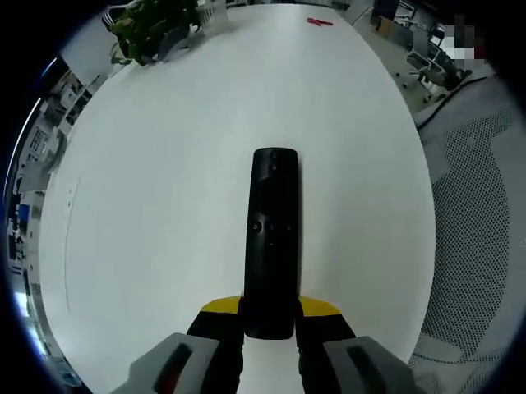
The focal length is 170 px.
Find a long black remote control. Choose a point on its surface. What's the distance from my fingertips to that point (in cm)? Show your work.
Where the fingertips would meet: pixel (268, 277), depth: about 12.4 cm
Long black remote control: pixel (269, 301), depth: about 10.2 cm
Forward = object depth - fingertip depth = 10.2 - 12.4 = -2.2 cm
Right of the fingertips: about 0.1 cm
Down from the fingertips: about 0.9 cm
Straight-line distance = sqrt(forward^2 + right^2 + down^2) = sqrt((-2.2)^2 + 0.1^2 + 0.9^2) = 2.4 cm
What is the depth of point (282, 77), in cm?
19.0
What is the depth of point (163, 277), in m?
0.133
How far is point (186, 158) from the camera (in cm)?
16.2
